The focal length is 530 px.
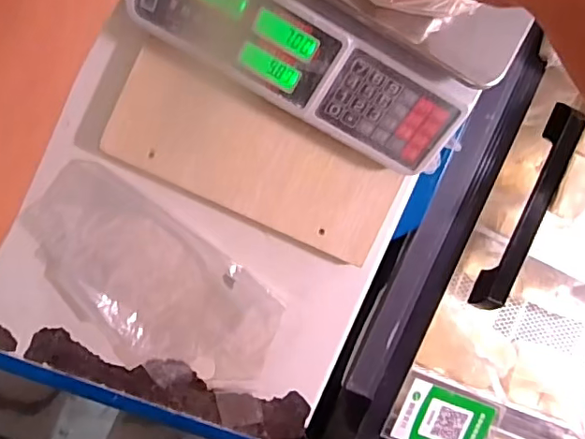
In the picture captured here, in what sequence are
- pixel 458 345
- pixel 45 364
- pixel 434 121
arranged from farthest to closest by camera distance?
pixel 458 345 → pixel 45 364 → pixel 434 121

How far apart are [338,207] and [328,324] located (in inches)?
5.40

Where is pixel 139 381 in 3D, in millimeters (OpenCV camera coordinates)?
(-165, 176, 582)

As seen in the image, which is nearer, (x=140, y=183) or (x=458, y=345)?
(x=140, y=183)

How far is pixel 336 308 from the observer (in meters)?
0.60

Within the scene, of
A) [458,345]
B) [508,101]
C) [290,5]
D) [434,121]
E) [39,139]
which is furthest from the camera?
[458,345]

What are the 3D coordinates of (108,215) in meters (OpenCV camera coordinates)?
(-0.190, -0.004, 0.553)

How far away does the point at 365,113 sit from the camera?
0.51 meters

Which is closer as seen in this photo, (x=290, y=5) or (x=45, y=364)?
(x=290, y=5)

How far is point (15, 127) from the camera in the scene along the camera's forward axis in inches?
8.05

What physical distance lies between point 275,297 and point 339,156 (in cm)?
16.8

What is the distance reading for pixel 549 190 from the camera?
2.049ft

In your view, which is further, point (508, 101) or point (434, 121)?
point (508, 101)

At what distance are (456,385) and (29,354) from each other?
2.449 feet

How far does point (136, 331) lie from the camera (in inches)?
22.35

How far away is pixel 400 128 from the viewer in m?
0.52

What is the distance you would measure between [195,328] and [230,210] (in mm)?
136

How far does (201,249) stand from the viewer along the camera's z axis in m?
0.57

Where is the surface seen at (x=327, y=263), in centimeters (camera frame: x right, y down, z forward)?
(3.9, 4.9, 58.9)

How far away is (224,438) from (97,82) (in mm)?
412

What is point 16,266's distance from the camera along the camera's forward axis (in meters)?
0.55

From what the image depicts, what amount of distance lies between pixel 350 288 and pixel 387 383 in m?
0.15

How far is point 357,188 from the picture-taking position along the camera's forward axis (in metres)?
0.57
